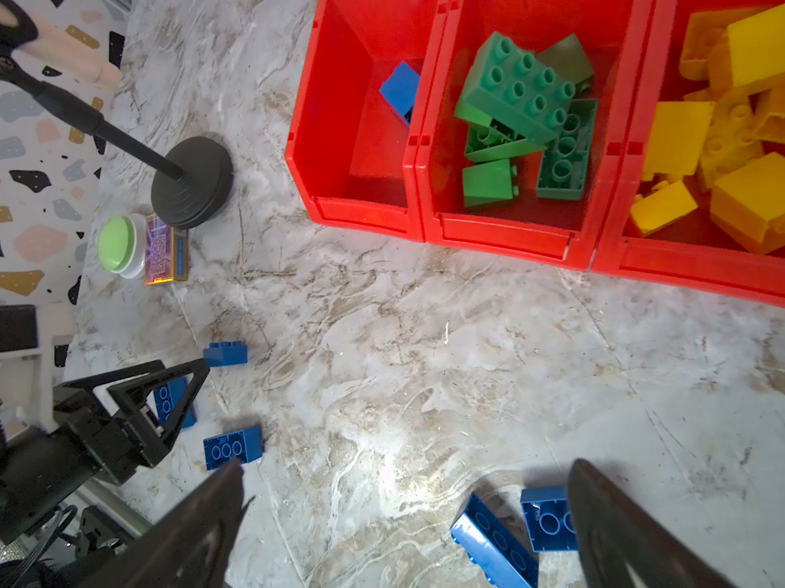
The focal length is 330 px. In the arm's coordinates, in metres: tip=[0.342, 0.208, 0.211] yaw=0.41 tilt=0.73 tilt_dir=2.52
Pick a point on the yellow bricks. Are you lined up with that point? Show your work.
Yellow bricks: at (768, 204)
Spot straight below the gripper: (502, 389)
Error right in the image ~ 0.152 m
Error up in the image ~ 0.105 m
Image right, in the arm's axes = (cos(yaw), sin(yaw)) = (cos(0.41), sin(0.41)) = (0.917, 0.399)
Image up, in the arm's axes = (-sin(yaw), cos(yaw)) = (-0.399, 0.917)
Move = error right * image right + error up * image up = 0.152 * (0.917, 0.399) + 0.105 * (-0.399, 0.917) = (0.097, 0.157) m
Target = tip + move = (0.342, 0.208) + (0.097, 0.157) = (0.439, 0.365) m
Distance to move = sqrt(0.097**2 + 0.157**2) = 0.185 m
Lined up (within 0.02 m)? 0.185 >= 0.02, so no
